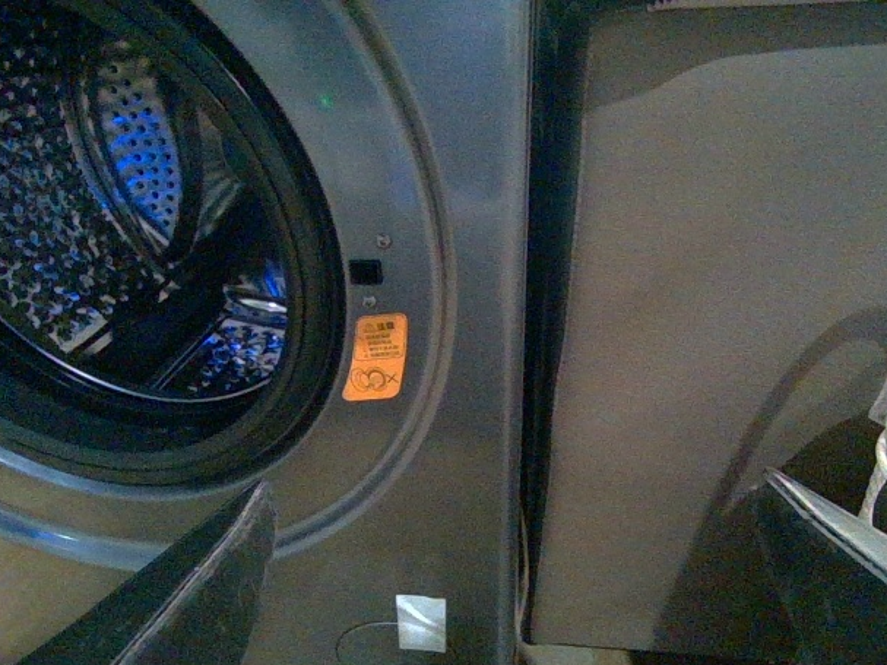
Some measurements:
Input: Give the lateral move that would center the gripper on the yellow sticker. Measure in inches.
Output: Left by 2.2in
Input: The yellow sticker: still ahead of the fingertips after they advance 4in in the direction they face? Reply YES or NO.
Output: YES
